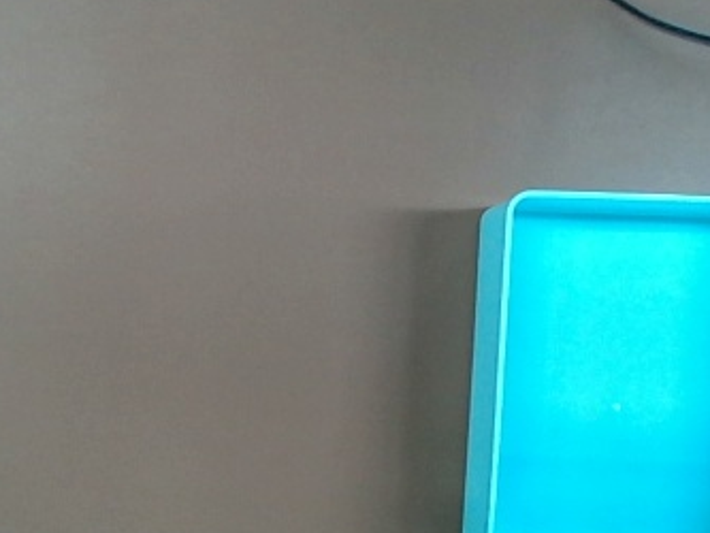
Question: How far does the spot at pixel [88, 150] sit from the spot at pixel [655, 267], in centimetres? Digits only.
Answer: 42.9

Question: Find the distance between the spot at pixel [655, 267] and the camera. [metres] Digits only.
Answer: 0.642

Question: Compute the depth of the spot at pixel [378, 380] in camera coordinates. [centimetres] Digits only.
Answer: 62.5

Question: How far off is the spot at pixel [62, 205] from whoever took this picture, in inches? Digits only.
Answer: 23.3

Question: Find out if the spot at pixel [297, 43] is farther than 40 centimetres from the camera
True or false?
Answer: true

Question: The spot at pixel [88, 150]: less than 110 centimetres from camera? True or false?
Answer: true

